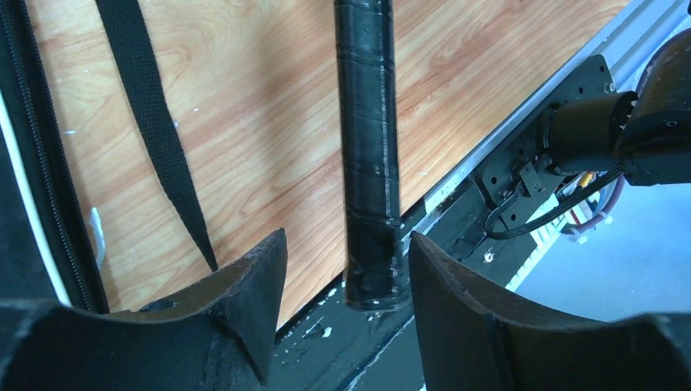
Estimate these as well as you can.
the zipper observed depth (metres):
0.161
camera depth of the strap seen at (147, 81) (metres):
0.186
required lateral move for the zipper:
left
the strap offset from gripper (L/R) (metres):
left: 0.107
